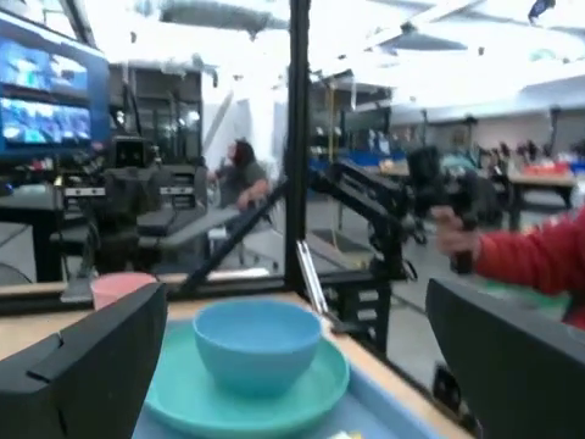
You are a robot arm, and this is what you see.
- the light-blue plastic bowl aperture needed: 0.12m
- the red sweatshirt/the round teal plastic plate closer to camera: the round teal plastic plate
